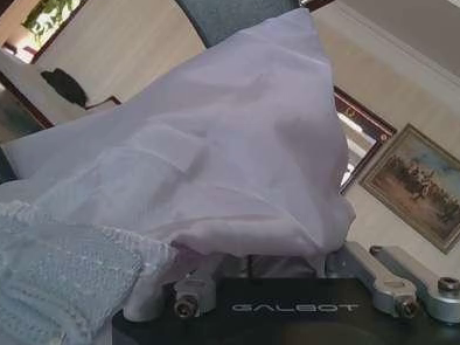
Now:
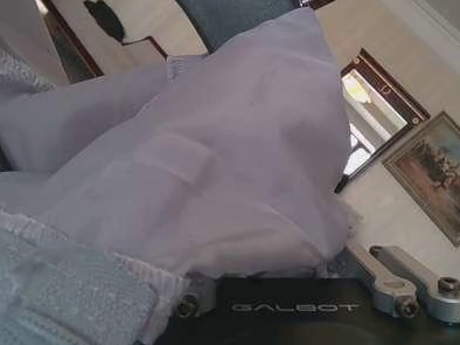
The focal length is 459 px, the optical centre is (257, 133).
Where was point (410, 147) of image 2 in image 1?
[383, 164]
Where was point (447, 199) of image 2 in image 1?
[428, 208]
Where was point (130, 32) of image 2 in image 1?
[91, 95]
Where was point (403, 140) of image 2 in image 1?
[375, 158]
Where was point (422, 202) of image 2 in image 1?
[404, 216]
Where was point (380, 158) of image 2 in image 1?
[357, 178]
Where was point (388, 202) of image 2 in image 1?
[372, 222]
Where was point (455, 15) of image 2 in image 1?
[403, 31]
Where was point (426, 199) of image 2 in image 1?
[408, 212]
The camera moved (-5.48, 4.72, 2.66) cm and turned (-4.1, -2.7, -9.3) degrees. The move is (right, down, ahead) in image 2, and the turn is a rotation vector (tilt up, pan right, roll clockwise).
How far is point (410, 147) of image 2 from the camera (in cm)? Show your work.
In image 1: (383, 164)
Lens distortion: small
Without the rotation = (383, 164) rotated by (4.1, 2.7, 9.3) degrees = (402, 153)
Disparity in x = 402 - 410 = -8 px, too small to triangulate
Depth ≈ 349.8 cm
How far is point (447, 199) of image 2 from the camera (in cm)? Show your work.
In image 1: (428, 208)
Lens distortion: small
Without the rotation = (428, 208) rotated by (4.1, 2.7, 9.3) degrees = (439, 204)
Disparity in x = 439 - 447 = -8 px, too small to triangulate
Depth ≈ 337.6 cm
